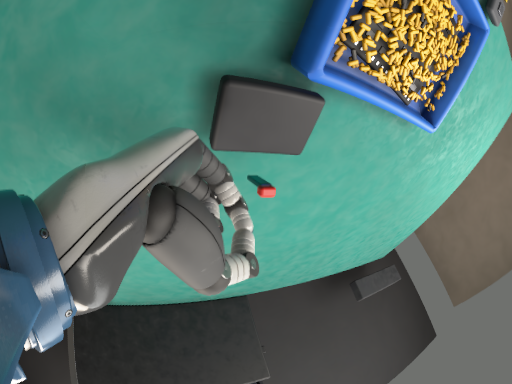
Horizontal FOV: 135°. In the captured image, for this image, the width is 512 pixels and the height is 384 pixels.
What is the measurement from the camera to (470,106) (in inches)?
15.70

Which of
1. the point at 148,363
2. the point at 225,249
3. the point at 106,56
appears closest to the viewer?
the point at 106,56

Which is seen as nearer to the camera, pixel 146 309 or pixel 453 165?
pixel 453 165

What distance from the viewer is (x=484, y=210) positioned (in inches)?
76.21

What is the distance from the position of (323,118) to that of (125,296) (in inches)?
36.70

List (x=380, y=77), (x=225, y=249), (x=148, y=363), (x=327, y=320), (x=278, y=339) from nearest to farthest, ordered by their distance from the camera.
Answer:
(x=380, y=77), (x=225, y=249), (x=148, y=363), (x=278, y=339), (x=327, y=320)

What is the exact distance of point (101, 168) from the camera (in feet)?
0.244

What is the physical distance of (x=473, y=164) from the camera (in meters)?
0.747

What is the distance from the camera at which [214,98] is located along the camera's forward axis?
0.265m

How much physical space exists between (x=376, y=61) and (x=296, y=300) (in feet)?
5.503

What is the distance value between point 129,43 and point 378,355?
2.265 metres

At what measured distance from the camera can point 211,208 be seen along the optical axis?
0.203m

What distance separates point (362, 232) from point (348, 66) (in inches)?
28.28

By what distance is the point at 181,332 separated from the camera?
0.797 meters

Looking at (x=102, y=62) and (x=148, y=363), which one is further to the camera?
(x=148, y=363)

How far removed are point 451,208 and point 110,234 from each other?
4034 mm

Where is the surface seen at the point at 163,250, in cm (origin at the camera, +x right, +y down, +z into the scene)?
(-4.6, 2.9, 9.9)

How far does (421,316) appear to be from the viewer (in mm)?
1619

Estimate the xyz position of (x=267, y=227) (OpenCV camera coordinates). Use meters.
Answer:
(0.029, 0.091, 0.551)

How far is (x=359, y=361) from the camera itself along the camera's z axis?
1.242 m

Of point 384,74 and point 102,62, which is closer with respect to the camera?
point 102,62

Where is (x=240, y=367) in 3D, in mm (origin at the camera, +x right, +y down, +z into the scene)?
(-69, 780, 749)

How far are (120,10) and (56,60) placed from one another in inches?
3.97
